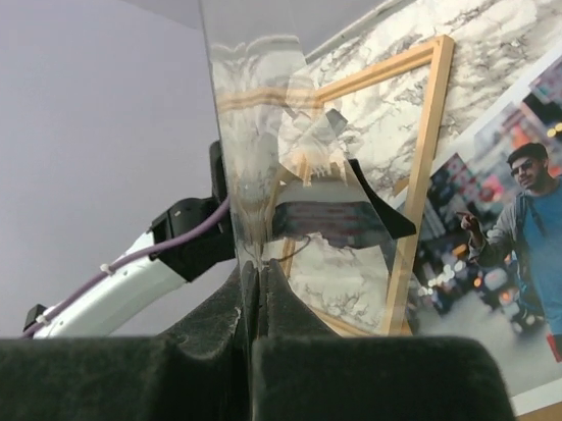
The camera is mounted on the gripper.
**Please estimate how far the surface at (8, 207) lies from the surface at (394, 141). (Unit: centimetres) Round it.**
73 centimetres.

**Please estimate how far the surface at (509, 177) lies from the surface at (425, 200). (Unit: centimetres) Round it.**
11 centimetres.

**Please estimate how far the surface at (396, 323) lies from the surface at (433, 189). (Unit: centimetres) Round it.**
18 centimetres.

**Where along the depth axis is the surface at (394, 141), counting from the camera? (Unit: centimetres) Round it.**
61 centimetres.

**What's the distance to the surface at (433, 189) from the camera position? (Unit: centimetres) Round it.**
51 centimetres.

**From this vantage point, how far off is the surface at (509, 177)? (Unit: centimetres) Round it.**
43 centimetres.

